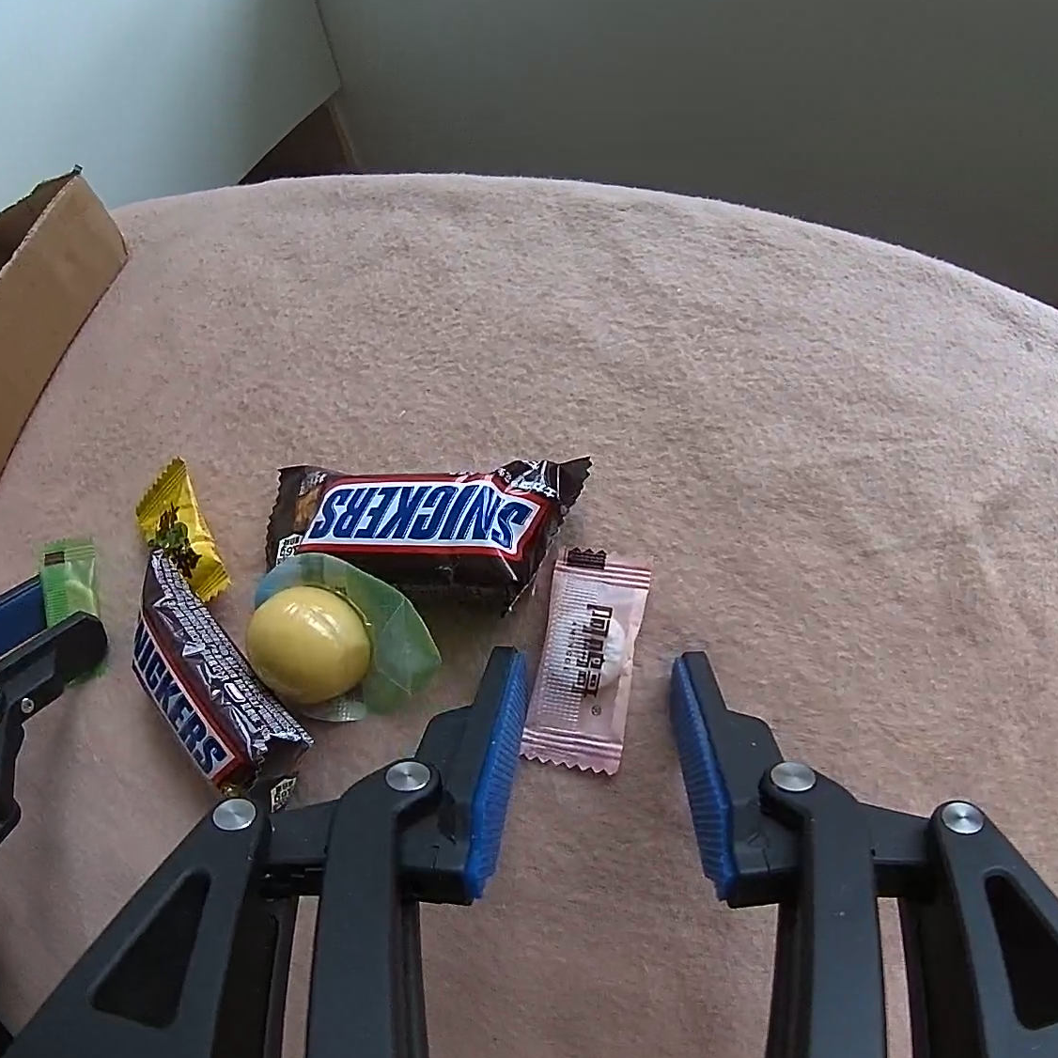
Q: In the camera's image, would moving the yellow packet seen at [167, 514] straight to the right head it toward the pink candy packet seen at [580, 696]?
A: yes
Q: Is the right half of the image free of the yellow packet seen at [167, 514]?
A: yes
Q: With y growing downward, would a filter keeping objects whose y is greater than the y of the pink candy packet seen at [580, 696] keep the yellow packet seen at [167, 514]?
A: no
